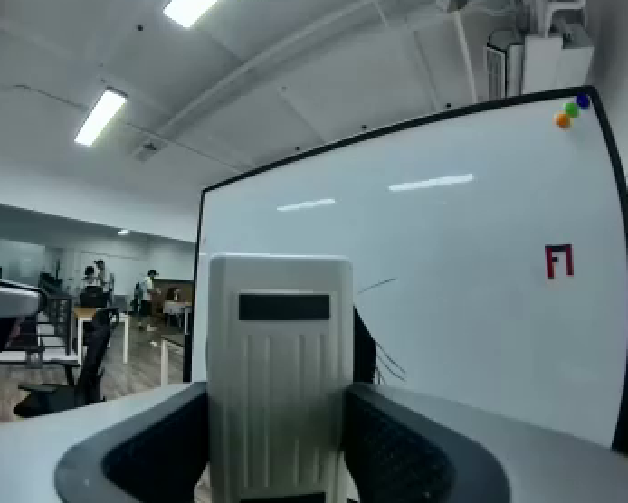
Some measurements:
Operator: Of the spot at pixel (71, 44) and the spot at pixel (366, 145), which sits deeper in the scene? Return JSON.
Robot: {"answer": "spot at pixel (71, 44)"}
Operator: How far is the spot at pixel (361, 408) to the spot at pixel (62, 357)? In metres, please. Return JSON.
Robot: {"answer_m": 4.68}
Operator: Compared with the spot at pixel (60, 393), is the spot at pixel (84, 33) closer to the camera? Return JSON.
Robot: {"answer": false}
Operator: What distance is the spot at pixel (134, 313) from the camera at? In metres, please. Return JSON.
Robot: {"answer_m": 4.69}
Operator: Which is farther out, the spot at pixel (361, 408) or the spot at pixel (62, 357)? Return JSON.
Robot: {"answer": "spot at pixel (62, 357)"}
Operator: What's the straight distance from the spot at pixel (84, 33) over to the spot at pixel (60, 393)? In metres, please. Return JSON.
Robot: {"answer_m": 3.30}
